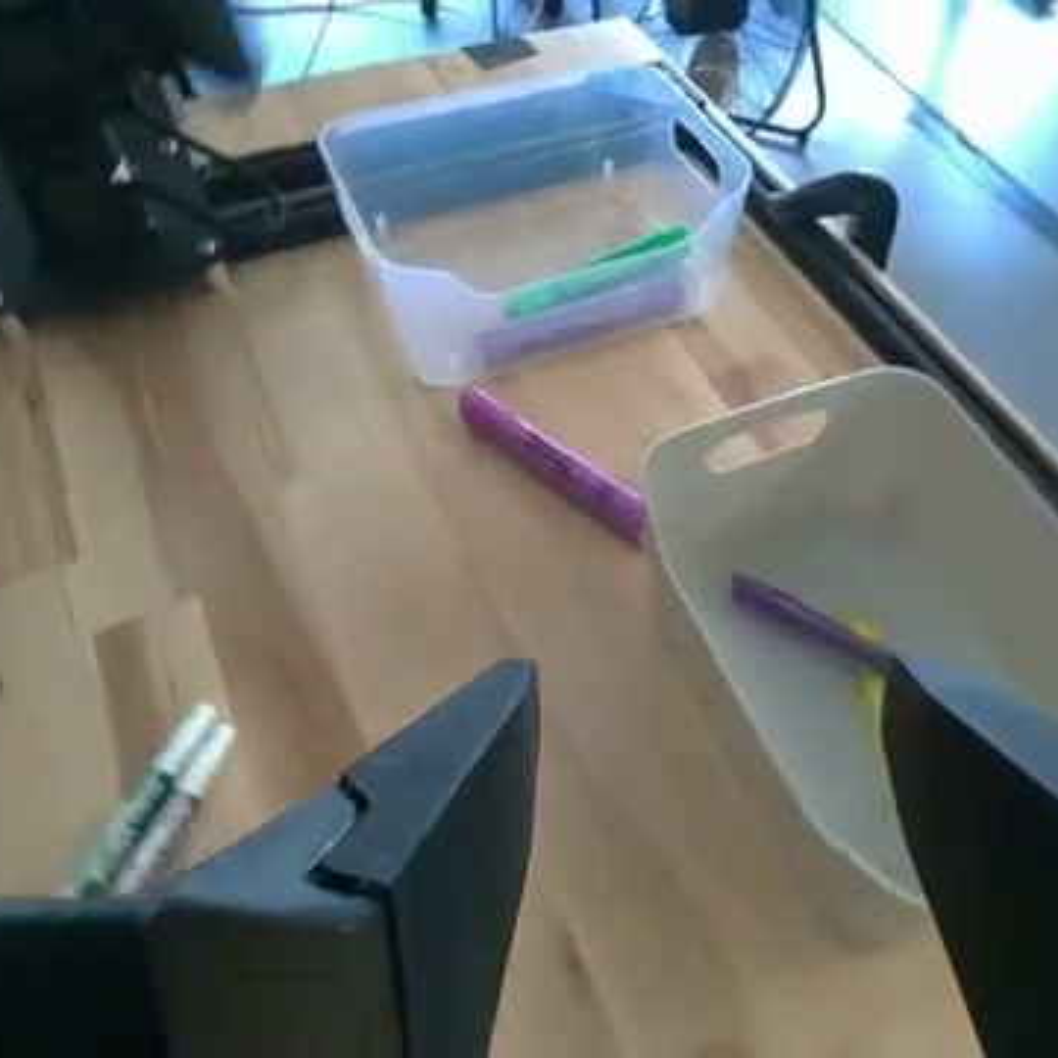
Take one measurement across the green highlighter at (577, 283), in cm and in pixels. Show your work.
Actual size ≈ 10.1 cm
Edges: (505, 312), (688, 239)
Size in the image = √((688 - 505)² + (312 - 239)²) = 197 px
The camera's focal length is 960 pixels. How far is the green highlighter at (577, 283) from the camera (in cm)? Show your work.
Distance from the camera = focal length · actual size / size in the image = 960 · 10.1 / 197 = 49.2 cm
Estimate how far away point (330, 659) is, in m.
0.40
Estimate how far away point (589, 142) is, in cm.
59.2
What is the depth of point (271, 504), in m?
0.44
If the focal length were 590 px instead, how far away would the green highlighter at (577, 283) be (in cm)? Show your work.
Distance from the camera = focal length · actual size / size in the image = 590 · 10.1 / 197 = 30.2 cm
